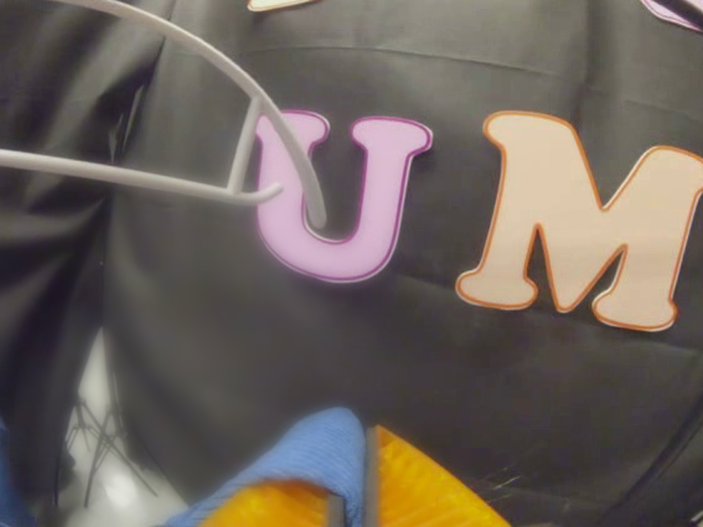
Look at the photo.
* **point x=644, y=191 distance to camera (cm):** 42
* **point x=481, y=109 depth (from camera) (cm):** 49
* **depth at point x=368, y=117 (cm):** 55
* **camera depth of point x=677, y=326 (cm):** 43
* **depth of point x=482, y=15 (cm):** 47
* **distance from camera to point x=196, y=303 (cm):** 67
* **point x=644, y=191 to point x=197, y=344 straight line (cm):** 78
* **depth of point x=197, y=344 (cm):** 68
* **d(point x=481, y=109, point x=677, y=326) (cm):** 46
